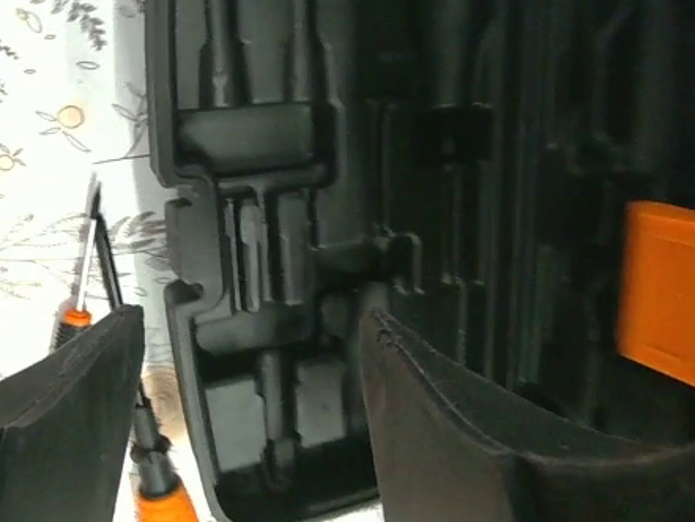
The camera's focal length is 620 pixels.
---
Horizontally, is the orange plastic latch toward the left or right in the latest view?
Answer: Right
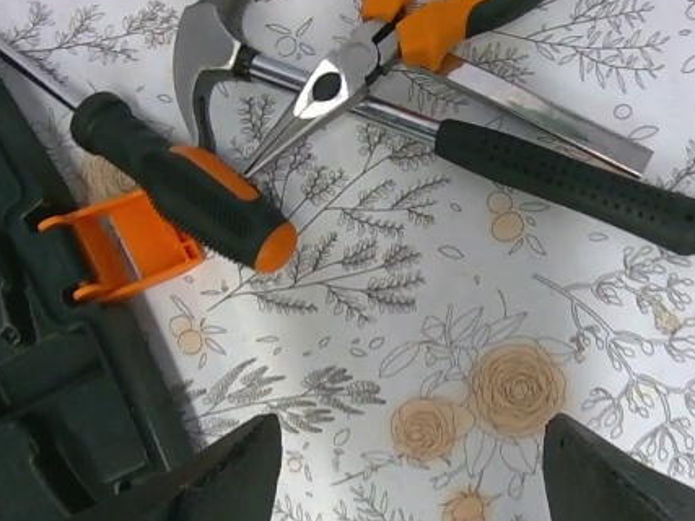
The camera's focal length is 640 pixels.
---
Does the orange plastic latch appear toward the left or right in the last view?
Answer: Left
